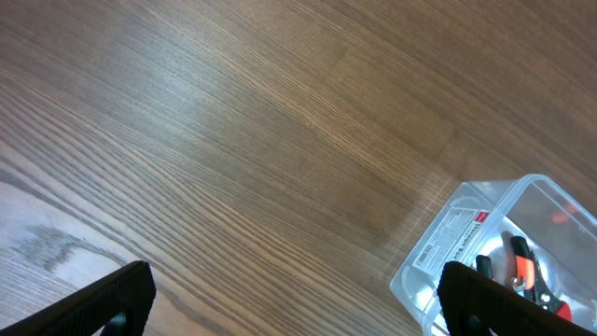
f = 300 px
Can you tell me which is farther away, pixel <447, 284> or pixel <537, 239>?
Pixel <537, 239>.

Distance of pixel <185, 222> from the lens (inches)?
Around 12.5 in.

What's the as-the-crow-flies distance from pixel <185, 222> to pixel <373, 287> (inches)?
Around 8.8 in.

